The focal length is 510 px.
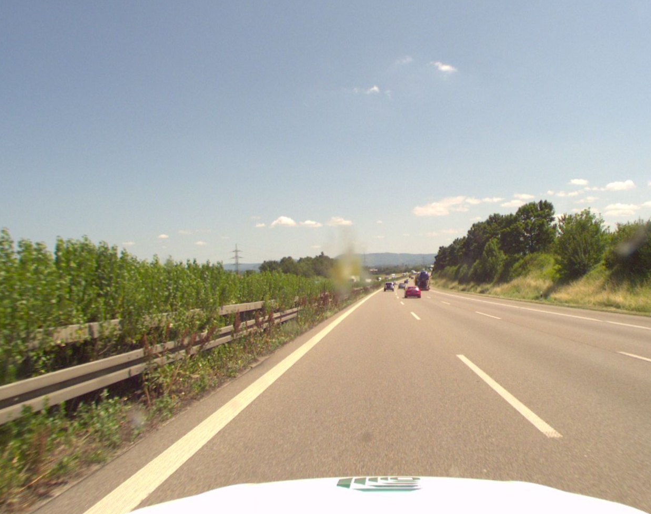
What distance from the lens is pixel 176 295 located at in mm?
8620

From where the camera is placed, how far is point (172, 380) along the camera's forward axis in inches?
288

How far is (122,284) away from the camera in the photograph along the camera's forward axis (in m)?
6.59

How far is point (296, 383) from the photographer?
314 inches

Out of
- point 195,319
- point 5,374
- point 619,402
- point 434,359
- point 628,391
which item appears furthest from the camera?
point 434,359

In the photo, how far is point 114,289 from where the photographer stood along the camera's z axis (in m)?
6.53

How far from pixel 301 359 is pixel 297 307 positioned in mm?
8709

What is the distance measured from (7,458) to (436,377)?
5968 mm

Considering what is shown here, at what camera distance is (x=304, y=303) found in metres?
19.4

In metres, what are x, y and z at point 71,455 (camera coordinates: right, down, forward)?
(-2.17, 1.70, 4.55)

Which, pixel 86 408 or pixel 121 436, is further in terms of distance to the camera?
pixel 86 408

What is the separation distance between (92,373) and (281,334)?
8.41m

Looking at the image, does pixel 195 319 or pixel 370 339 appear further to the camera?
pixel 370 339

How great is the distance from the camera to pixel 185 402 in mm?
6658

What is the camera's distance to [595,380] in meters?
7.68

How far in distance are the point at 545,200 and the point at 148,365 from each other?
7845cm

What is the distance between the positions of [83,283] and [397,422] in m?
3.76

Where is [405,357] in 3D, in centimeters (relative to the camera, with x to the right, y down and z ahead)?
(174, 211, 1064)

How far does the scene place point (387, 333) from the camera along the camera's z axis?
638 inches

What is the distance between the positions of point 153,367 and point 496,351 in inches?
296

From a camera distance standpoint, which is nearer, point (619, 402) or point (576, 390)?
point (619, 402)

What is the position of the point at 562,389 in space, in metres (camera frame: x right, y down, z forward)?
(3.42, 1.88, 7.00)

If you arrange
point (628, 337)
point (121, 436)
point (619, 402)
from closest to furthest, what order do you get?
point (121, 436), point (619, 402), point (628, 337)
